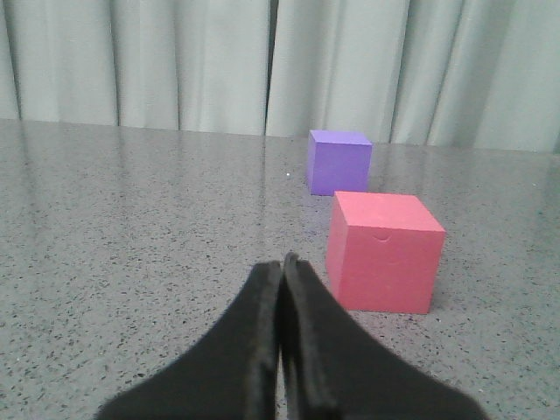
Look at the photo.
### Turn the image a quarter turn counterclockwise. Which of the purple cube at <339, 155> or the pink-red cube at <386, 238> would then be further right?
The pink-red cube.

### Towing the pink-red cube at <386, 238> and the purple cube at <339, 155> away from the lens together, is the purple cube at <339, 155> the trailing one?
No.

### From the camera's view, to sweep the purple cube at <339, 155> away from the gripper, do you sweep to the left?
No.

### In a NumPy image array indexed as img[row, col] with row 0 at the top, is the row index of the pink-red cube at <386, 238> smaller than that of the purple cube at <339, 155>?
No.

### If you push the pink-red cube at <386, 238> toward the centre of the photo, on which side of it are you, right or left?
Right.

